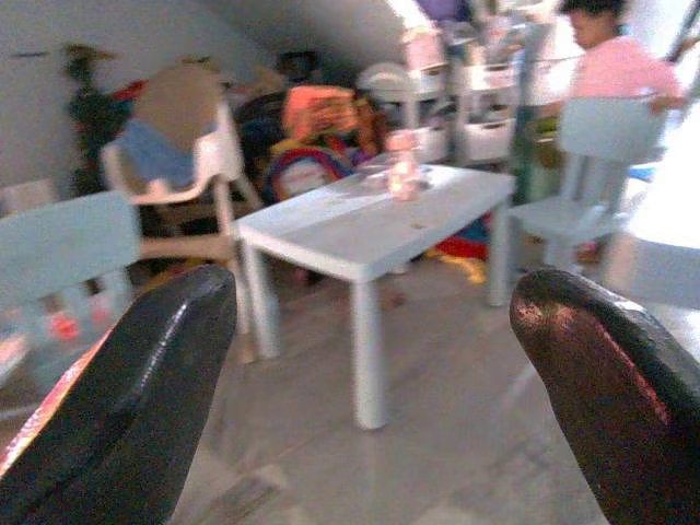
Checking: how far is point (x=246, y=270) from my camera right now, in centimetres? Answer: 119.6 cm
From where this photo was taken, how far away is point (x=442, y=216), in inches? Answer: 42.8 in
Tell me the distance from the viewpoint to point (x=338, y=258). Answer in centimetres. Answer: 94.9 cm
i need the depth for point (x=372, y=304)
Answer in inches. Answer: 37.7 in
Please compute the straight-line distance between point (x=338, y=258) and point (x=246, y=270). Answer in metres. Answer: 0.356 m
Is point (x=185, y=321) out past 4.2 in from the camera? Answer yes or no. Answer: no
